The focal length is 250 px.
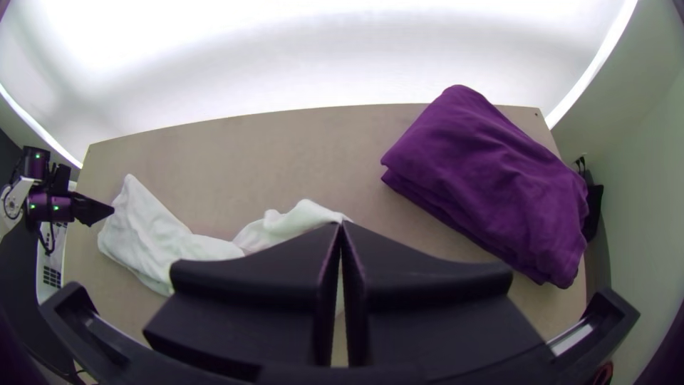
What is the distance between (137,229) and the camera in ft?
1.051

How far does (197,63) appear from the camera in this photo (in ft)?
1.220

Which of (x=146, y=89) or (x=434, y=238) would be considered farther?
(x=146, y=89)

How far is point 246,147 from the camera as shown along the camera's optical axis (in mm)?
386

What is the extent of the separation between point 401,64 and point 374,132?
0.501 feet

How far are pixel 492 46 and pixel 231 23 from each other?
470 mm

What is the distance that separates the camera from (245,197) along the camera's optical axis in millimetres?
345

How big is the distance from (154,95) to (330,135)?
0.421 metres

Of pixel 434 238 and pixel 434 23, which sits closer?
pixel 434 238

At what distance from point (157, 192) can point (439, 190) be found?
46.8 cm

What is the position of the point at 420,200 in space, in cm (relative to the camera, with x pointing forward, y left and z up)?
(31.1, -10.2, -4.9)

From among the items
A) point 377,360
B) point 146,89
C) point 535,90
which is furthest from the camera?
point 535,90

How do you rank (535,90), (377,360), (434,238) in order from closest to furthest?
(377,360) → (434,238) → (535,90)

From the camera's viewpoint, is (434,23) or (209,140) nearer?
(434,23)

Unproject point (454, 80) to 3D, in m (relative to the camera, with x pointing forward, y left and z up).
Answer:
(0.452, -0.232, 0.171)

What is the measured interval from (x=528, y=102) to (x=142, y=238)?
0.932m

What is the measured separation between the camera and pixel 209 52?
35.5 centimetres

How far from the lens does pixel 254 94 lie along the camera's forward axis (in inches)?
18.14

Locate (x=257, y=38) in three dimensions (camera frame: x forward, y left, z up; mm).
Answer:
(350, 141, 207)

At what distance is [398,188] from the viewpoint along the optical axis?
12.64 inches

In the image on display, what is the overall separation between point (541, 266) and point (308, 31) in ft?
1.537

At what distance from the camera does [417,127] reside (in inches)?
11.57

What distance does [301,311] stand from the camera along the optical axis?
0.122ft
